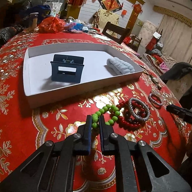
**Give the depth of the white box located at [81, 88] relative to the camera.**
15.7 cm.

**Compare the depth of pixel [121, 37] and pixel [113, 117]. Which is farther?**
The more distant is pixel [121, 37].

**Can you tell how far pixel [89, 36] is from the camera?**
56.3 cm from the camera.

